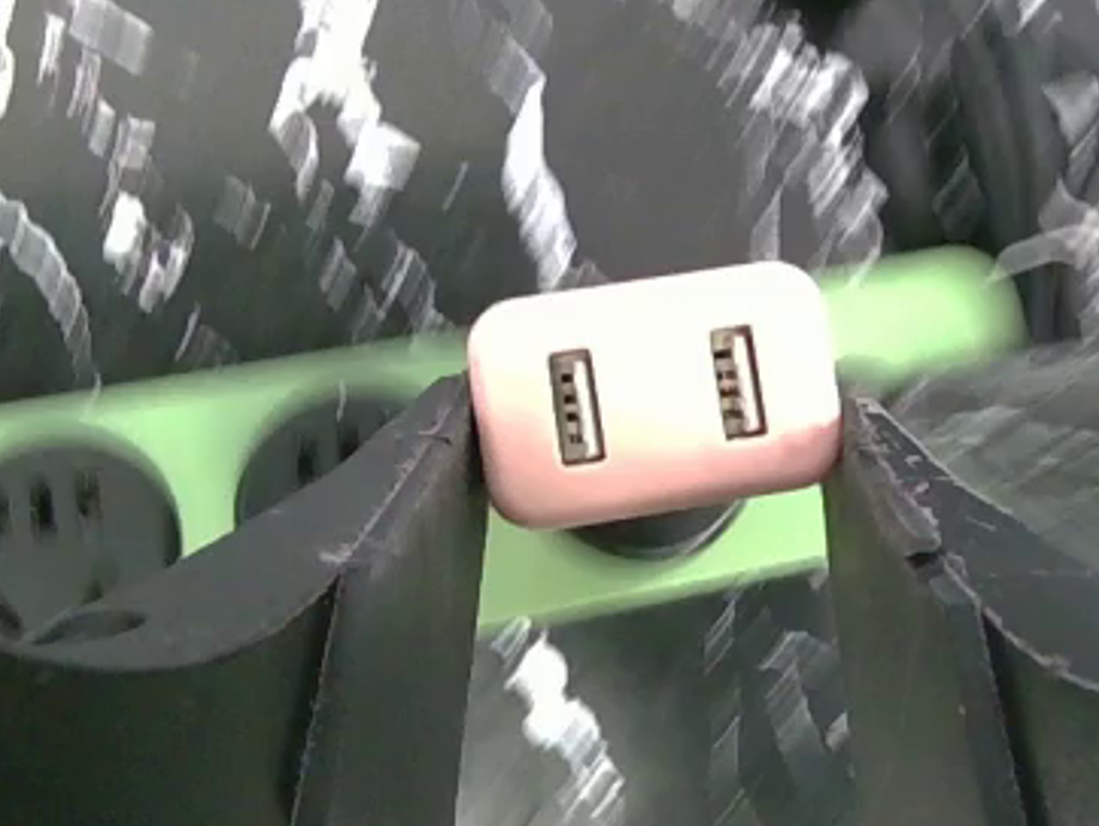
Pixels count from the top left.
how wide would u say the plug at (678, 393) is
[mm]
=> 26
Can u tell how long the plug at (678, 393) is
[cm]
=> 3.9
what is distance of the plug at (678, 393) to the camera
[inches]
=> 5.1
